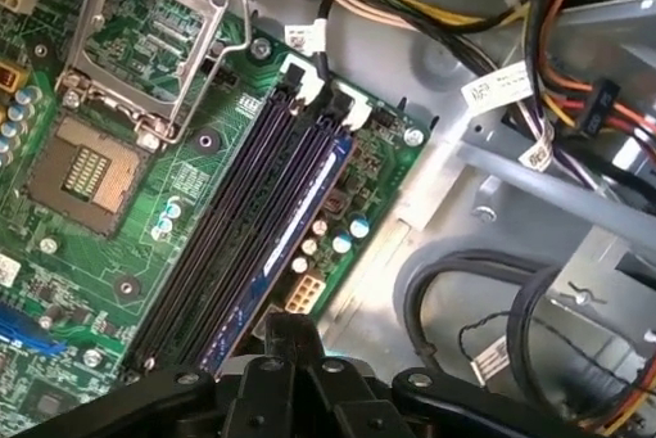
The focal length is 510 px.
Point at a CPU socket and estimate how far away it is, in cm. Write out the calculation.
Pixel: (89, 168)
Endpoints: (43, 153), (131, 197)
Apparent size = √((131 − 43)² + (197 − 153)²) = 98 px
Actual size ≈ 4.1 cm
Depth = focal length × actual size / apparent size = 510 × 4.1 / 98 = 21.3 cm
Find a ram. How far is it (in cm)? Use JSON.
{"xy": [274, 245], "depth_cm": 20.6}
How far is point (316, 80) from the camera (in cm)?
18.6
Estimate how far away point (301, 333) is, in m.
0.140
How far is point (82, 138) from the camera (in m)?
0.207
